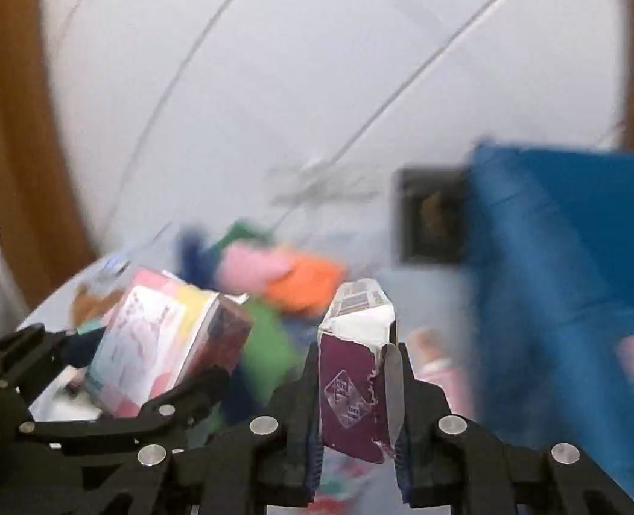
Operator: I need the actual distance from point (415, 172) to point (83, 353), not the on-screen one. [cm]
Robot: 63.2 centimetres
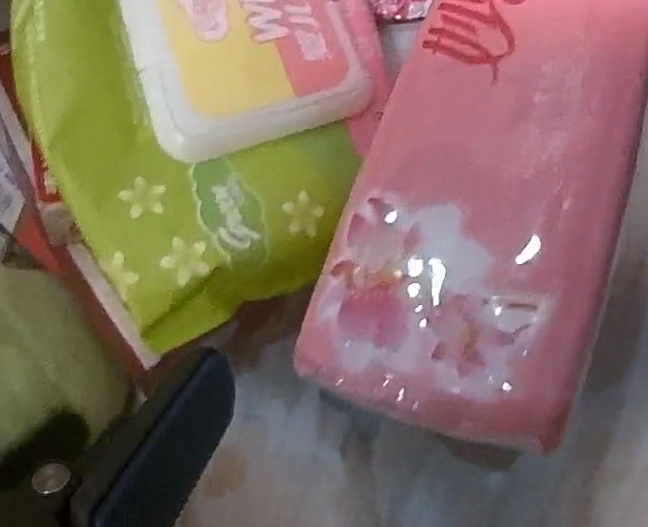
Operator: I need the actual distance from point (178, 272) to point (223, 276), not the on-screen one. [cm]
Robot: 1.1 centimetres
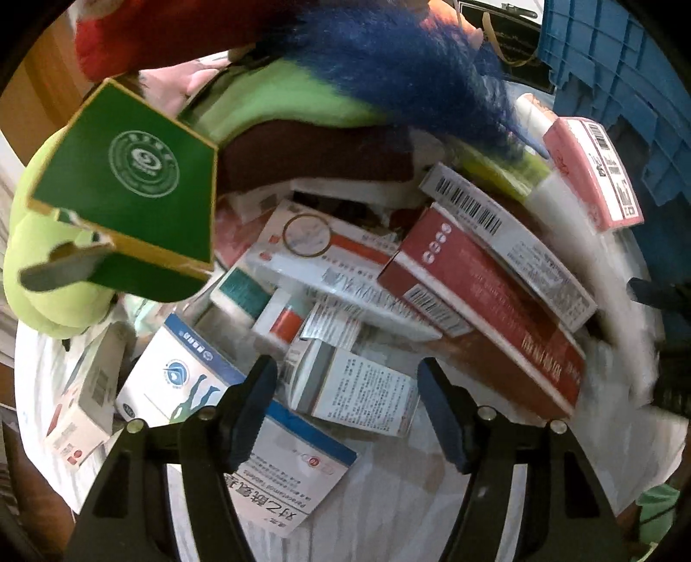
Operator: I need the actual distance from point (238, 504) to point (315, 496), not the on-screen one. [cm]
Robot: 4.6 centimetres
